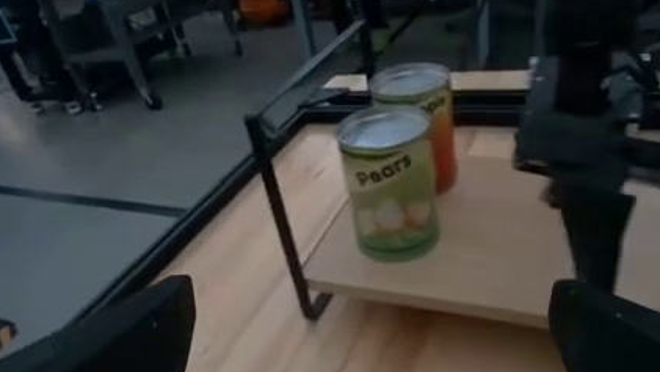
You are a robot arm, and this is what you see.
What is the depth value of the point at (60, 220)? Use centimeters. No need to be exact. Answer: 249 centimeters
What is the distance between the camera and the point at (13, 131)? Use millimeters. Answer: 3876 millimeters
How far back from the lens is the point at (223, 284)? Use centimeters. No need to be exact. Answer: 47 centimeters
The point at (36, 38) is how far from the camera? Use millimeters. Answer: 3802 millimeters
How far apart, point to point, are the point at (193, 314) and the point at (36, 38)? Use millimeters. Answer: 4398 millimeters
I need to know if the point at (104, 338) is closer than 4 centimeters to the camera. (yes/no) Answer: No
